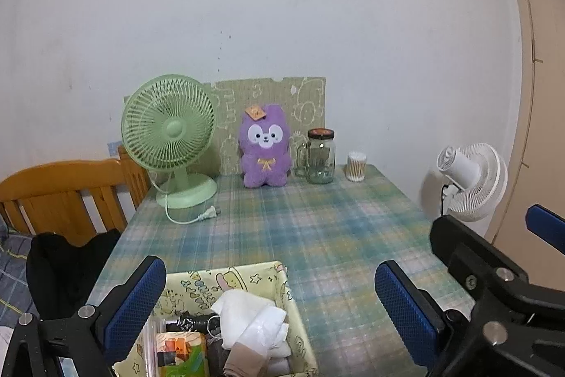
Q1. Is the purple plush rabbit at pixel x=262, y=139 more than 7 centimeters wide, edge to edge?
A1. Yes

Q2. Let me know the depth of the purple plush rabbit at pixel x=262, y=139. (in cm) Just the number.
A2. 65.1

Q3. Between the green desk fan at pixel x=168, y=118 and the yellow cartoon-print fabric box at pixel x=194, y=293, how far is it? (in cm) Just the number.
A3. 34.9

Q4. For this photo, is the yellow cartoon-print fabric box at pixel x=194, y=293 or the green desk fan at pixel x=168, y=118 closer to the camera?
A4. yellow cartoon-print fabric box

